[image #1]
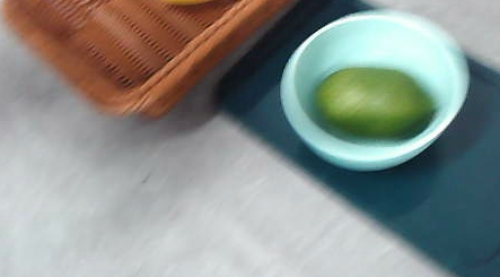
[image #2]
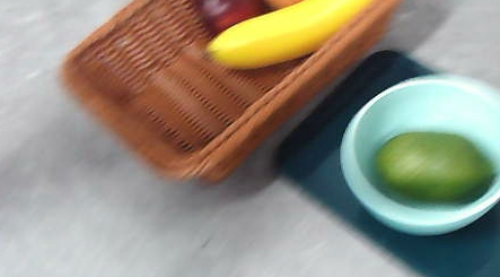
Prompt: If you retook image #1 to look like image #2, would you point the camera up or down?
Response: up

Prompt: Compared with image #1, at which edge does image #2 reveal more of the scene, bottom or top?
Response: top

